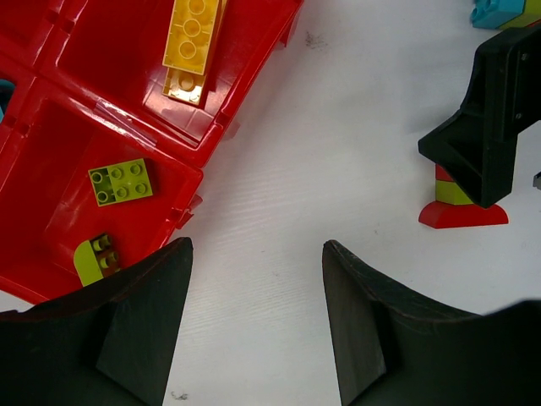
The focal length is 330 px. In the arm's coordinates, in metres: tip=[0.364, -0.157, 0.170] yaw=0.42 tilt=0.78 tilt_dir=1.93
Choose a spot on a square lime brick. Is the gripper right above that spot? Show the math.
Square lime brick: pixel (121, 181)
Spot straight below the gripper: (251, 210)
Offset right in the image ~ -0.108 m
Offset up in the image ~ 0.025 m
Image right, in the arm's axes = (cos(yaw), sin(yaw)) = (cos(0.42), sin(0.42)) = (0.913, 0.408)
Image up, in the arm's axes = (-sin(yaw), cos(yaw)) = (-0.408, 0.913)
Move = offset right * image right + offset up * image up = -0.108 * (0.913, 0.408) + 0.025 * (-0.408, 0.913) = (-0.109, -0.021) m
New position = tip + move = (0.364, -0.157) + (-0.109, -0.021) = (0.255, -0.178) m
Length of the move = sqrt((-0.109)**2 + (-0.021)**2) = 0.111 m
Lined up (within 0.02 m)? 0.111 >= 0.02, so no
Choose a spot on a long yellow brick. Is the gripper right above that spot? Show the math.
Long yellow brick: pixel (193, 38)
Spot straight below the gripper: (251, 210)
Offset right in the image ~ -0.045 m
Offset up in the image ~ 0.133 m
Image right, in the arm's axes = (cos(yaw), sin(yaw)) = (cos(0.42), sin(0.42)) = (0.913, 0.408)
Image up, in the arm's axes = (-sin(yaw), cos(yaw)) = (-0.408, 0.913)
Move = offset right * image right + offset up * image up = -0.045 * (0.913, 0.408) + 0.133 * (-0.408, 0.913) = (-0.095, 0.103) m
New position = tip + move = (0.364, -0.157) + (-0.095, 0.103) = (0.269, -0.054) m
Length of the move = sqrt((-0.095)**2 + 0.103**2) = 0.140 m
Lined up (within 0.02 m)? 0.140 >= 0.02, so no
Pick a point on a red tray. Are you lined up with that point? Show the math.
Red tray: pixel (153, 139)
Spot straight below the gripper: (251, 210)
Offset right in the image ~ -0.065 m
Offset up in the image ~ 0.053 m
Image right, in the arm's axes = (cos(yaw), sin(yaw)) = (cos(0.42), sin(0.42)) = (0.913, 0.408)
Image up, in the arm's axes = (-sin(yaw), cos(yaw)) = (-0.408, 0.913)
Move = offset right * image right + offset up * image up = -0.065 * (0.913, 0.408) + 0.053 * (-0.408, 0.913) = (-0.081, 0.022) m
New position = tip + move = (0.364, -0.157) + (-0.081, 0.022) = (0.283, -0.135) m
Length of the move = sqrt((-0.081)**2 + 0.022**2) = 0.084 m
Lined up (within 0.02 m)? 0.084 >= 0.02, so no
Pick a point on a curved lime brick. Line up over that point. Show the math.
Curved lime brick: pixel (95, 256)
Spot straight below the gripper: (251, 210)
Offset right in the image ~ -0.129 m
Offset up in the image ~ -0.037 m
Image right, in the arm's axes = (cos(yaw), sin(yaw)) = (cos(0.42), sin(0.42)) = (0.913, 0.408)
Image up, in the arm's axes = (-sin(yaw), cos(yaw)) = (-0.408, 0.913)
Move = offset right * image right + offset up * image up = -0.129 * (0.913, 0.408) + (-0.037) * (-0.408, 0.913) = (-0.103, -0.086) m
New position = tip + move = (0.364, -0.157) + (-0.103, -0.086) = (0.261, -0.243) m
Length of the move = sqrt((-0.103)**2 + (-0.086)**2) = 0.134 m
Lined up to begin with (within 0.02 m)? 0.134 >= 0.02, so no
